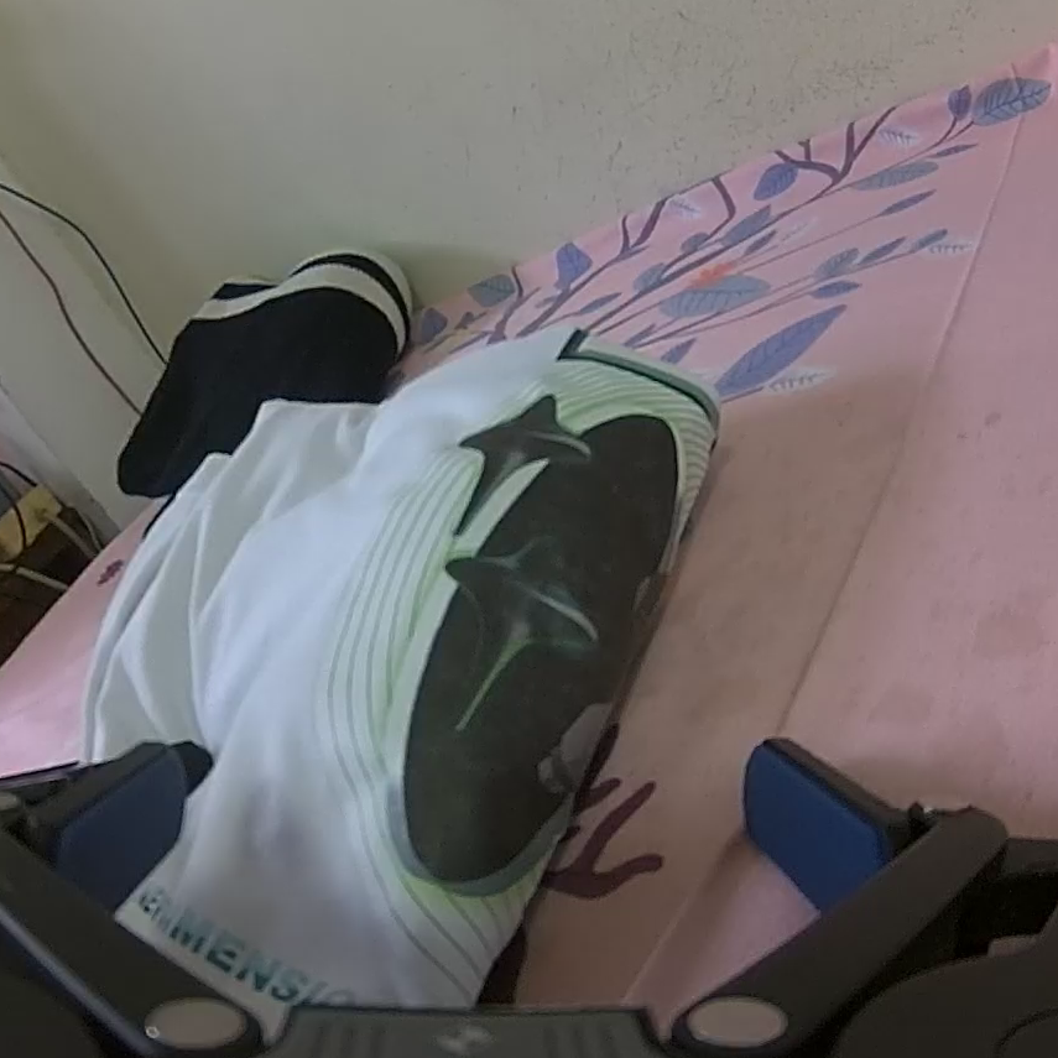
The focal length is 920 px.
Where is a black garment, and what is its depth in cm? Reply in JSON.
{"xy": [321, 332], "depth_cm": 57.2}
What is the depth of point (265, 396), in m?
0.568
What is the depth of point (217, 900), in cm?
16.7
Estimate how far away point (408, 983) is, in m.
0.141
